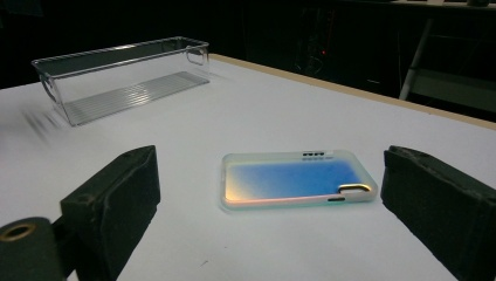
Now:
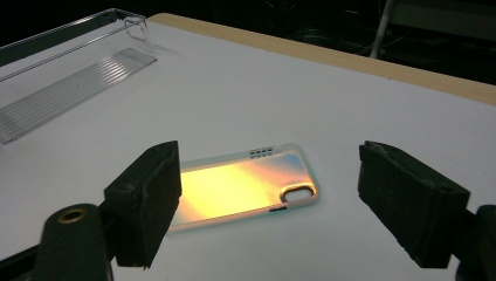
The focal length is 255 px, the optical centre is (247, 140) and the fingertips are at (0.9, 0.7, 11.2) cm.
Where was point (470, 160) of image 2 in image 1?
out of view
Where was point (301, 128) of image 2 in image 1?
[350, 140]
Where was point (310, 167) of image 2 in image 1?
[363, 170]
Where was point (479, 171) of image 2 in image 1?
out of view
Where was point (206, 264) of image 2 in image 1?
[265, 238]
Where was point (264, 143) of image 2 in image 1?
[316, 148]
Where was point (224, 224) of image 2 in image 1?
[282, 207]
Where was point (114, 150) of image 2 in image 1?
[170, 140]
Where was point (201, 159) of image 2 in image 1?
[255, 154]
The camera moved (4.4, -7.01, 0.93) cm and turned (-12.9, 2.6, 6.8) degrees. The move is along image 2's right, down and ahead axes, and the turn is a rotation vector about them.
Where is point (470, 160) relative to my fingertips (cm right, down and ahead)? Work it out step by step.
Same point in image 1: out of view, so can't triangulate
Estimated depth ≈ 25.5 cm
Right of the camera ≈ 22.6 cm
Down from the camera ≈ 2.1 cm
From the fingertips = (right, down, depth) − fingertips = (22.6, 2.1, 25.5) − (0.9, 0.7, 11.2) = (21.7, 1.4, 14.3) cm
Between the fingers? no
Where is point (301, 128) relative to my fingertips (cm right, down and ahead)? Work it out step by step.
Same point in image 1: (350, 140)
Lens distortion: small
Without the rotation = (350, 140) rotated by (12.9, -2.6, -6.8) degrees = (336, 70)
Parallax in y = 70 − 128 = -58 px
Pixels from centre = 70 − 140 = -70 px
Depth = (focal length × move down − pixels from centre × move ahead) / parallax = (255 × (-7.01) − (-70) × 0.93) / (-58) = (-1787.55 − (-65.1)) / (-58) = -1722.45 / (-58) = 29.7 cm
Right of the camera = (x − centre x) × depth / focal length = (301 − 247) × 29.7 / 255 = 6.3 cm
Down from the camera = (y − centre y) × depth / focal length = (128 − 140) × 29.7 / 255 = -1.4 cm
From the fingertips = (right, down, depth) − fingertips = (6.3, -1.4, 29.7) − (0.9, 0.7, 11.2) = (5.4, -2.1, 18.5) cm
Between the fingers? no
